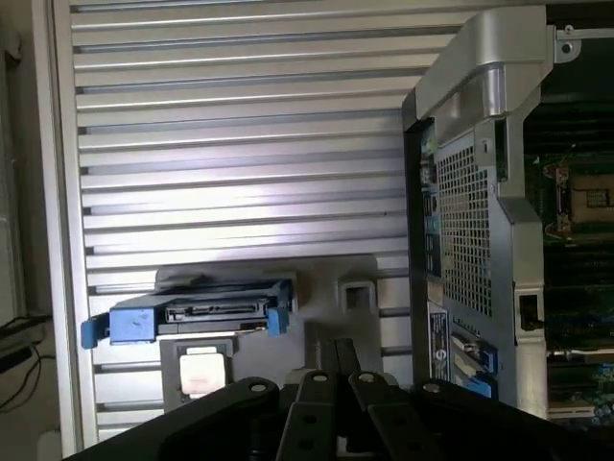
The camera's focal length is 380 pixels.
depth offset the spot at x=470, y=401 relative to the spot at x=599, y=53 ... -12.9 cm
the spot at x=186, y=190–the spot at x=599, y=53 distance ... 33.6 cm
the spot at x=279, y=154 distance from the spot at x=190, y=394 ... 24.6 cm
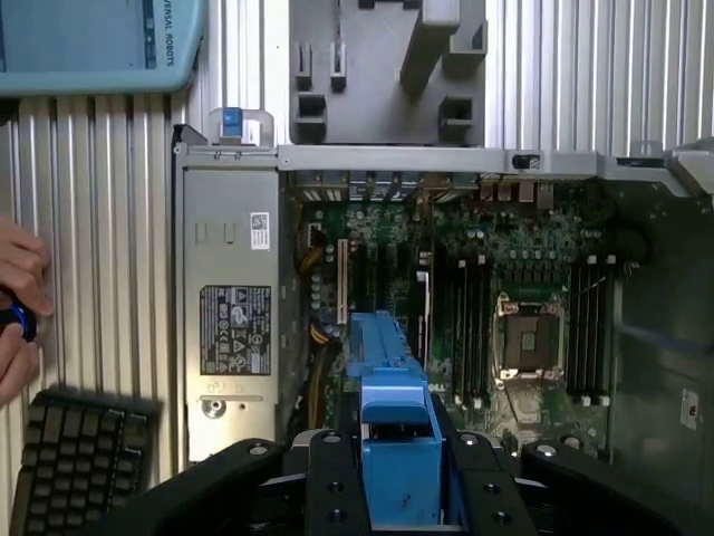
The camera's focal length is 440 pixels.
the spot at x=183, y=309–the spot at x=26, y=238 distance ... 27.1 cm
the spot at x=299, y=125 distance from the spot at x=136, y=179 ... 18.8 cm
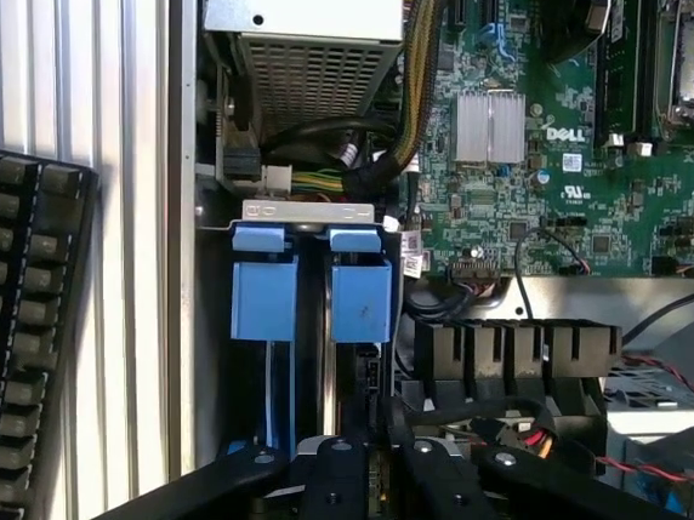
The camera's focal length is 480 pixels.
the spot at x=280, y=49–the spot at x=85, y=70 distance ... 21.2 cm
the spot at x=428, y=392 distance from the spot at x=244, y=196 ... 12.9 cm
